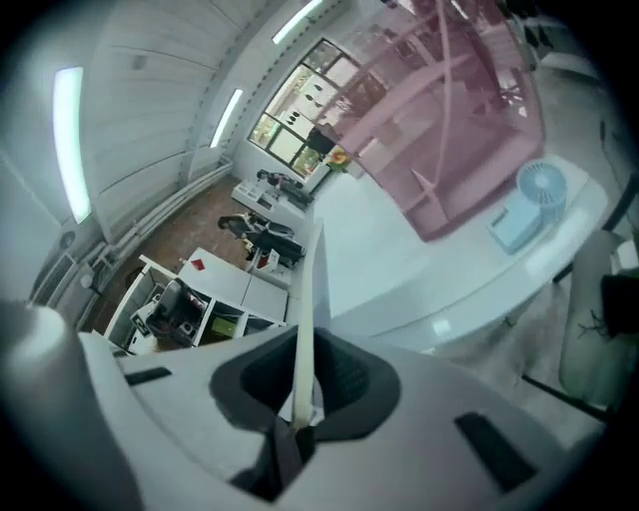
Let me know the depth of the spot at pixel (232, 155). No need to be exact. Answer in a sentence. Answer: Looking through the camera, the spot at pixel (232, 155) is about 3.65 m away.
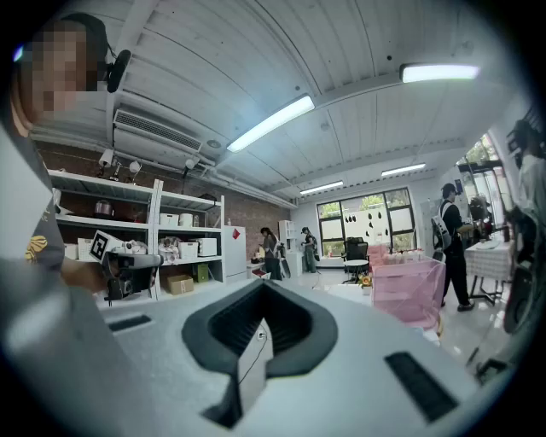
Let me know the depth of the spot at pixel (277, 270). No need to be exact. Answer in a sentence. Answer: Looking through the camera, the spot at pixel (277, 270) is about 2.75 m away.
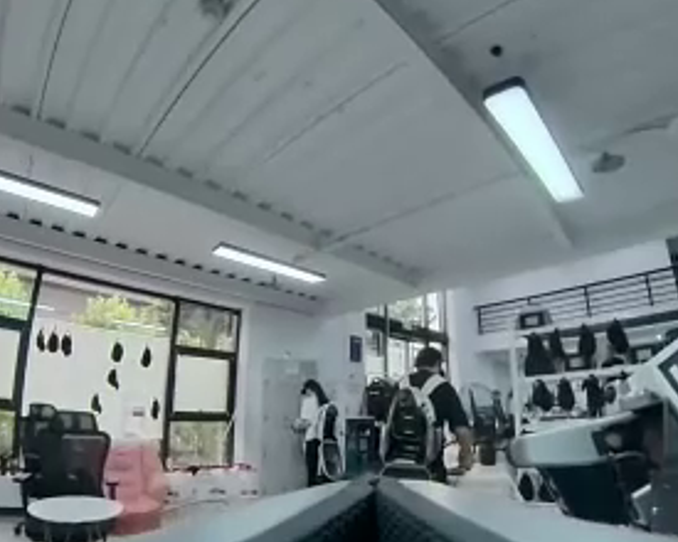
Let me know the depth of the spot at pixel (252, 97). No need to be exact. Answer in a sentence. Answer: Looking through the camera, the spot at pixel (252, 97) is about 2.05 m away.
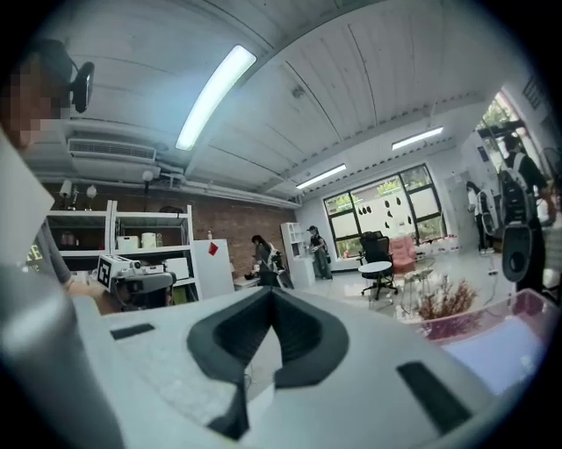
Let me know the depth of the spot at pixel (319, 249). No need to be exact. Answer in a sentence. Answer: Looking through the camera, the spot at pixel (319, 249) is about 3.84 m away.
